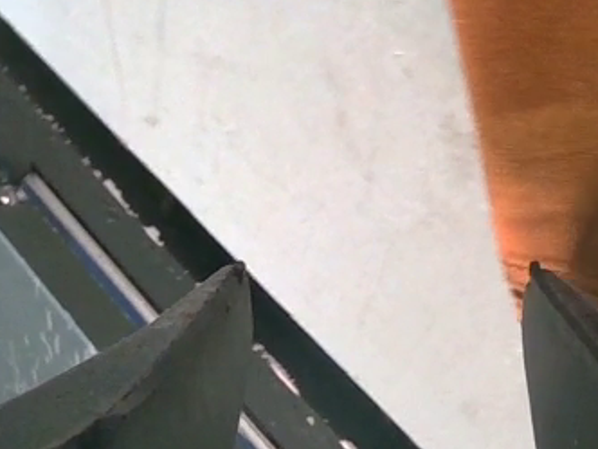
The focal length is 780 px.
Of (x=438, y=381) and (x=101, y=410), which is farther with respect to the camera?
(x=438, y=381)

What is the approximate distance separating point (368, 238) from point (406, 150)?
36 mm

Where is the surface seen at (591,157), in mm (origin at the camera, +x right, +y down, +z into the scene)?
(53, -12, 136)

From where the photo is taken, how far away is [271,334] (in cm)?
28.7

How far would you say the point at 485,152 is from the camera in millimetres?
156

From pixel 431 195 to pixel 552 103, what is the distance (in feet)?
0.19

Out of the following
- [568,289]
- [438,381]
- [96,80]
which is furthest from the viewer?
[96,80]

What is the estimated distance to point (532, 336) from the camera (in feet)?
0.45

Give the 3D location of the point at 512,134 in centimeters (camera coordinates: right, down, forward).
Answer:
(4.1, -1.7, 14.6)

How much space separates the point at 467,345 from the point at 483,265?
0.03 m

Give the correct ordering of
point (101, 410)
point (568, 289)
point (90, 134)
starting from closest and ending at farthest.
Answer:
point (101, 410) < point (568, 289) < point (90, 134)

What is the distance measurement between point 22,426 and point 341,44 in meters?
0.14

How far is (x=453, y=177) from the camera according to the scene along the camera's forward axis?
0.18 m

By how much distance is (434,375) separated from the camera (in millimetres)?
224

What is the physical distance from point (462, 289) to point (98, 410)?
13.1cm

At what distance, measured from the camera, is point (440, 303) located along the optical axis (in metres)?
0.21

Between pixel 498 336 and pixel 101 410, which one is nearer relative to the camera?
pixel 101 410

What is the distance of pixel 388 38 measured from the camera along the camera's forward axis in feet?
0.60

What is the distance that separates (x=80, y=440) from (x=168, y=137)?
0.695ft

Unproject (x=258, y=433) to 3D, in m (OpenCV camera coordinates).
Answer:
(-0.015, 0.085, 0.323)

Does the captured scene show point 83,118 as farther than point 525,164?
Yes

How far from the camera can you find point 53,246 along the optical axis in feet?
1.31

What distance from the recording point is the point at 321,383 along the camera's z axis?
0.907 ft
